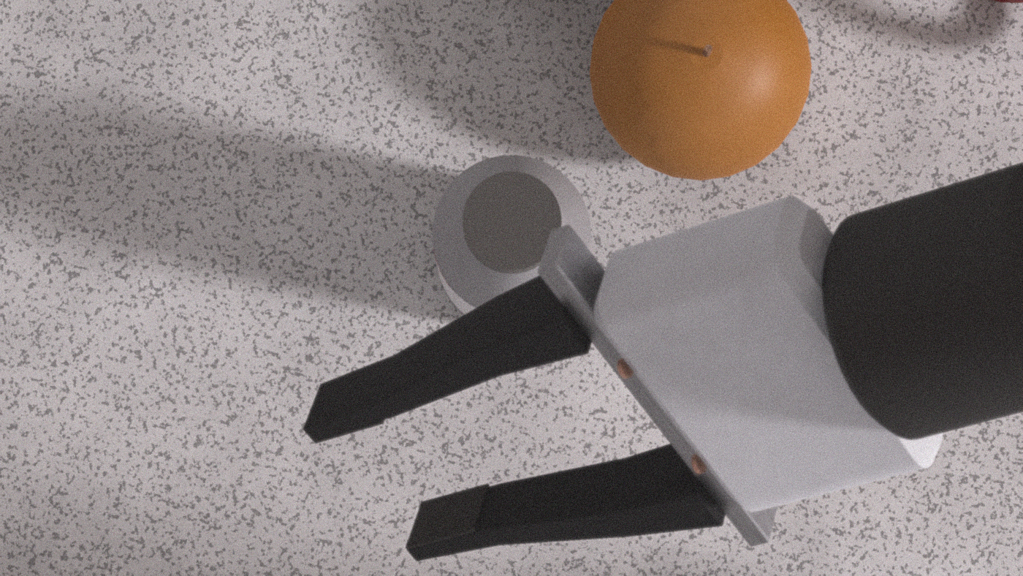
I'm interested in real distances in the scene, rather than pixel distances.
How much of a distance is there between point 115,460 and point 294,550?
0.07 meters

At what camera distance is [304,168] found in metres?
1.10

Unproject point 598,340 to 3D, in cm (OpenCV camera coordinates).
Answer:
(2.0, 1.2, 74.9)

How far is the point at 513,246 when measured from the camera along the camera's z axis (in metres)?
0.97

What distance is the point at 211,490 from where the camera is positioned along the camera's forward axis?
3.576 ft

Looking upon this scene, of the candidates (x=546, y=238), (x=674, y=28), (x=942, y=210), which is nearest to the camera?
(x=942, y=210)

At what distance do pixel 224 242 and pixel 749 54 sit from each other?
0.639ft

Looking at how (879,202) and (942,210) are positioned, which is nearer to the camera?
(942,210)

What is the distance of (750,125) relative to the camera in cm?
104.2

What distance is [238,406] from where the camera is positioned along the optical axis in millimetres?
1092

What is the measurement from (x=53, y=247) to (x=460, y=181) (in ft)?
0.56

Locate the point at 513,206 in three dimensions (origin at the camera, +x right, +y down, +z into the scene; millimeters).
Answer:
(1, -25, 968)

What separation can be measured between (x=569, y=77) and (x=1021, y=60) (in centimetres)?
15.6

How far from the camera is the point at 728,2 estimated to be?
3.412ft

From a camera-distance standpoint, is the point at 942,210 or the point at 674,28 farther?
the point at 674,28

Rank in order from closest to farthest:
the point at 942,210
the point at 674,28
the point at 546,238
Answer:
the point at 942,210
the point at 546,238
the point at 674,28

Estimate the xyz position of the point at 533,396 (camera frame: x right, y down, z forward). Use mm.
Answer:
(8, 37, 1093)

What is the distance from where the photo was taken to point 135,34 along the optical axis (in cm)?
110.3

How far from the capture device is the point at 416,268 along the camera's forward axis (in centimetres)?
109.7

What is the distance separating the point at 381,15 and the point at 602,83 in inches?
3.70

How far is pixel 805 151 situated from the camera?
1.10 m
